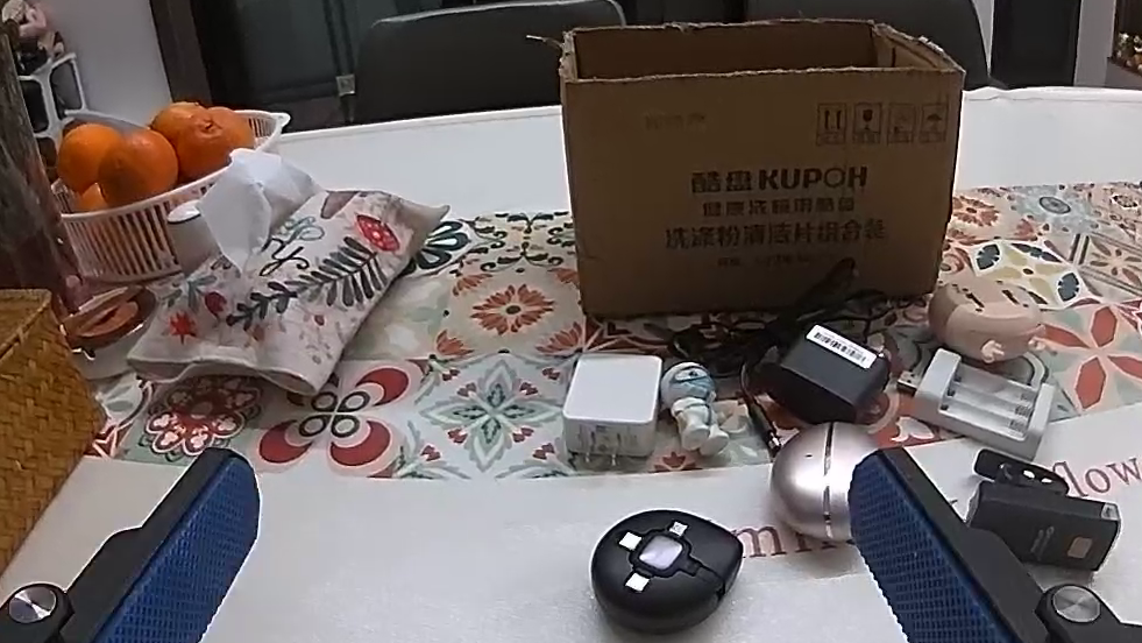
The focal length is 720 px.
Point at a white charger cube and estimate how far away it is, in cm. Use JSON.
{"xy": [611, 400], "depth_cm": 34.2}
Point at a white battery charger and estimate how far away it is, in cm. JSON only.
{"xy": [987, 400], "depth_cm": 32.2}
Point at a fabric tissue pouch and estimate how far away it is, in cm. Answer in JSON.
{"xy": [283, 287], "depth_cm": 39.6}
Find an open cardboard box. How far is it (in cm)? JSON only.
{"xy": [760, 170], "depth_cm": 37.7}
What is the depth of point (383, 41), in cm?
91.1
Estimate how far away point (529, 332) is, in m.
0.433
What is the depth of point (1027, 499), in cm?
23.7
